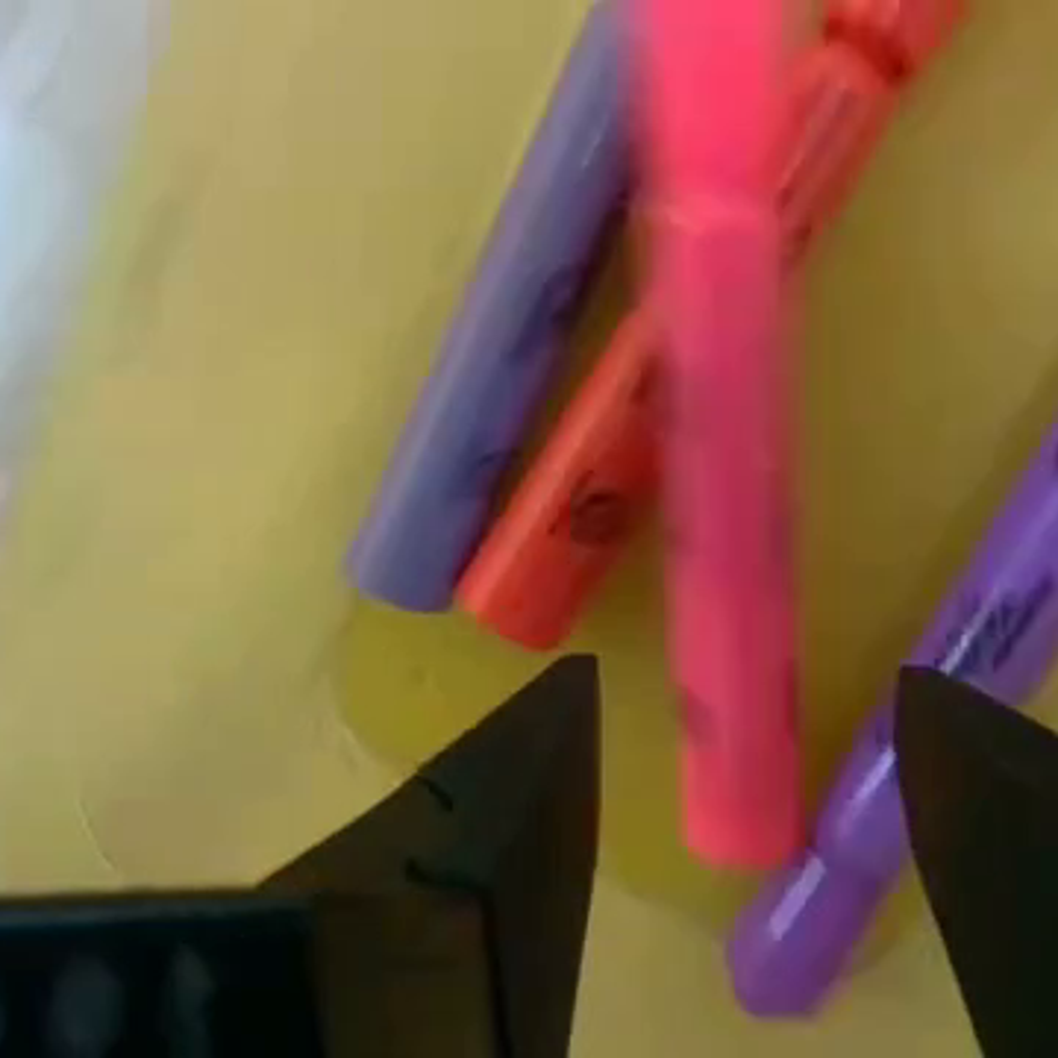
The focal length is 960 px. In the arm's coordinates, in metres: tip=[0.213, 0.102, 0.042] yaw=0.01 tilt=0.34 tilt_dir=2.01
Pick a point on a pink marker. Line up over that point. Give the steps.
Pink marker: at (718, 442)
Where the gripper would land: (762, 696)
Error right in the image ≈ -0.005 m
Error up in the image ≈ 0.030 m
Image right, in the arm's axes = (cos(yaw), sin(yaw)) = (cos(0.01), sin(0.01)) = (1.000, 0.010)
Image up, in the arm's axes = (-sin(yaw), cos(yaw)) = (-0.010, 1.000)
Move = error right × image right + error up × image up = -0.005 × (1.000, 0.010) + 0.030 × (-0.010, 1.000) = (-0.005, 0.030) m
New position = tip + move = (0.213, 0.102) + (-0.005, 0.030) = (0.208, 0.132) m
Distance to move = √((-0.005)² + 0.030²) = 0.030 m
Lined up already (within 0.02 m)? 0.030 ≥ 0.02, so no
